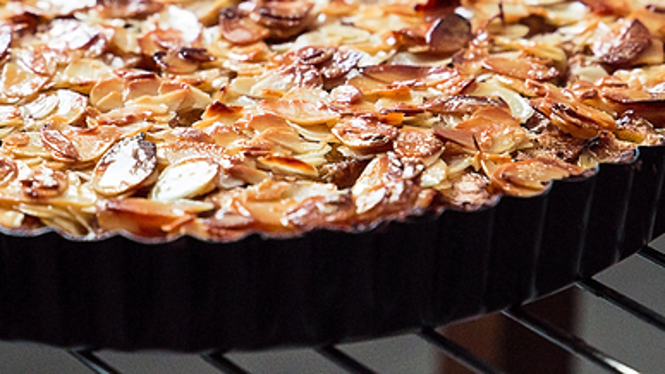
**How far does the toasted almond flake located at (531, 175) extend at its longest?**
2.0 centimetres or so.

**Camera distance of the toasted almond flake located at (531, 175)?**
About 41.6 centimetres from the camera.

